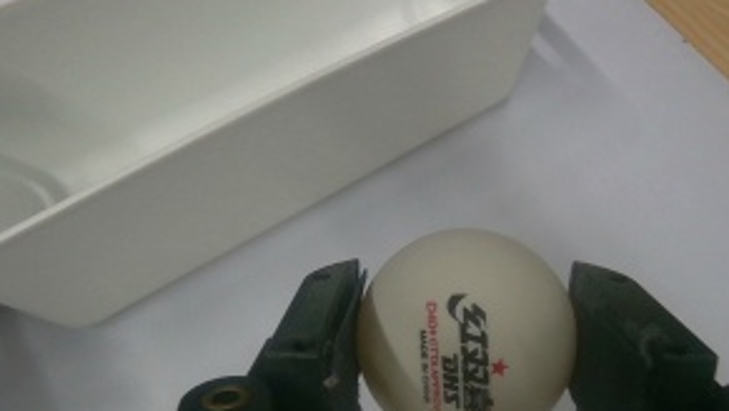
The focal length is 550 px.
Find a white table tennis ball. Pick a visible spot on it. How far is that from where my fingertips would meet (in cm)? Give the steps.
Where the fingertips would meet: at (452, 309), depth ~ 11.2 cm
White table tennis ball: at (467, 327), depth ~ 8.7 cm
Forward = object depth - fingertip depth = 8.7 - 11.2 = -2.5 cm
Right of the fingertips ~ 0.0 cm
Down from the fingertips ~ 0.1 cm
Total distance = sqrt(forward**2 + right**2 + down**2) = sqrt((-2.5)**2 + 0.0**2 + 0.1**2) = 2.5 cm
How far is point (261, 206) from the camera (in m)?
0.248
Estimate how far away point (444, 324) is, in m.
0.087
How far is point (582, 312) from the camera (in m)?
0.093
